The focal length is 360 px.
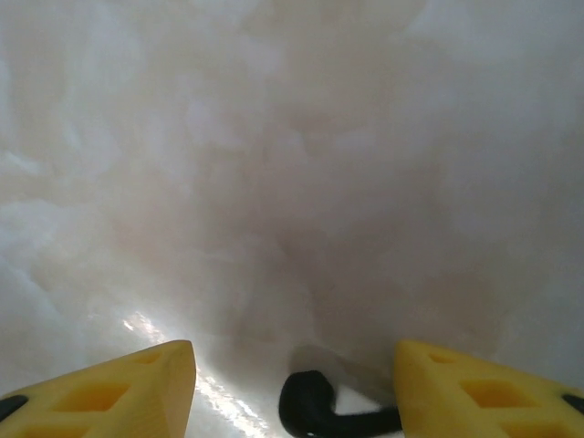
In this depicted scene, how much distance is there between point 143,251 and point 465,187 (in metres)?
0.09

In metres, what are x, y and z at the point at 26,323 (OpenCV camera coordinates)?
(-0.089, 0.034, 0.119)

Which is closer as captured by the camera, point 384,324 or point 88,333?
point 384,324

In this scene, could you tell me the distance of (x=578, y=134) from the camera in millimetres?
83

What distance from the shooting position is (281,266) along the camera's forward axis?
9.9 centimetres

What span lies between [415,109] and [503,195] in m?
0.03

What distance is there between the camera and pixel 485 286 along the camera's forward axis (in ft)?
0.29

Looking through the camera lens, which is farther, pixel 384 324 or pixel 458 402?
pixel 384 324

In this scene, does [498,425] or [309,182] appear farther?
[309,182]

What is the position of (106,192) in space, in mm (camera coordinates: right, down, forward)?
(-58, -10, 110)

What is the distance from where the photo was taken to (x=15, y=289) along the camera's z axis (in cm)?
12.0

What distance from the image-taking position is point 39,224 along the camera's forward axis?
11.6cm

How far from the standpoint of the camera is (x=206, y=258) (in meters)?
0.10

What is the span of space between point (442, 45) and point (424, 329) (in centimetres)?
7.2

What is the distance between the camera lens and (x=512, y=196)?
0.283ft

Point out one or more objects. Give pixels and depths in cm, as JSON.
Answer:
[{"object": "black earbud", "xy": [316, 411], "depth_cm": 9.0}]

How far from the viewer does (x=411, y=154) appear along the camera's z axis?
91 mm

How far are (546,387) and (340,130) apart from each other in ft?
0.23
